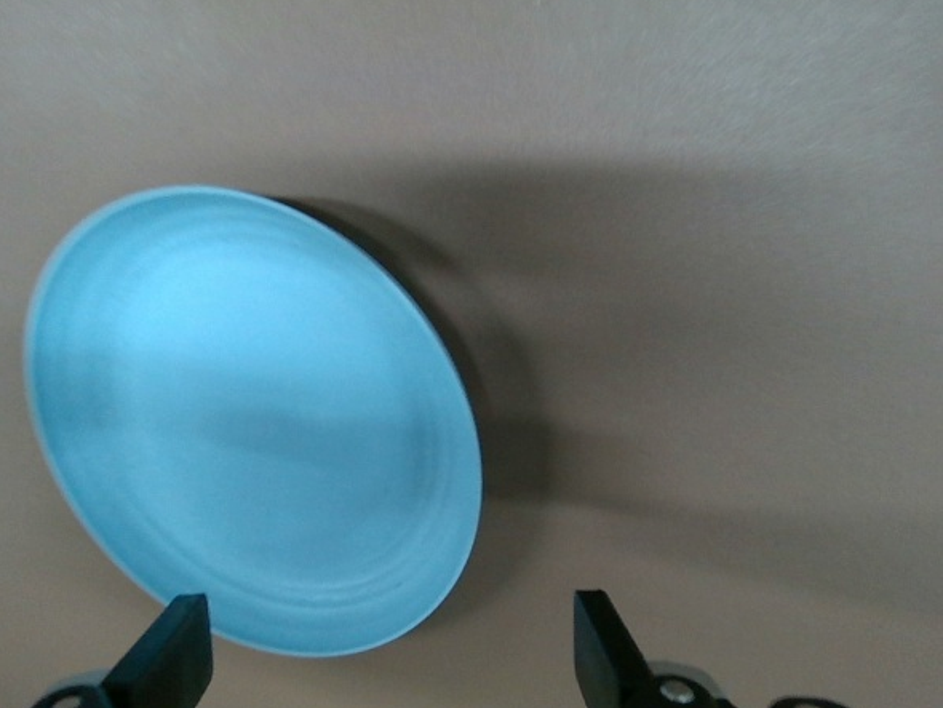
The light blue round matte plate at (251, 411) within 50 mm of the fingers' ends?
No
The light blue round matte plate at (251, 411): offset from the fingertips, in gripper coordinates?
66 mm left; 33 mm up; 103 mm forward
